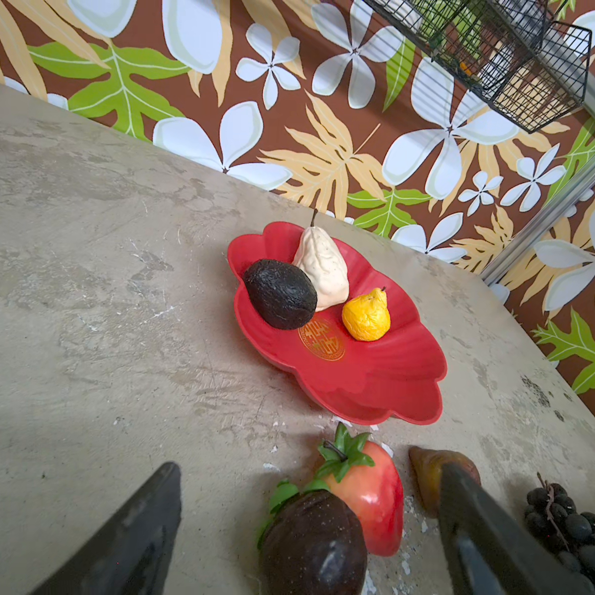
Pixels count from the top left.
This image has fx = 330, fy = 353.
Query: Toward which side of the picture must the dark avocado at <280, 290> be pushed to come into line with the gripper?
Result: right
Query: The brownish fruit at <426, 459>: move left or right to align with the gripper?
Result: left
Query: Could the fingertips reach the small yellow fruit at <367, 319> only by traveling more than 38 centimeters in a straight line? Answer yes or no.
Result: no
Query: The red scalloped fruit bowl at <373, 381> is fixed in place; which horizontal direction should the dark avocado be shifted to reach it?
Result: right
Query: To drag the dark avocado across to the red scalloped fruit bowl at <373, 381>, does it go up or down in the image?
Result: down
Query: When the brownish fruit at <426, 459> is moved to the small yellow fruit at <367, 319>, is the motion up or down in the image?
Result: up
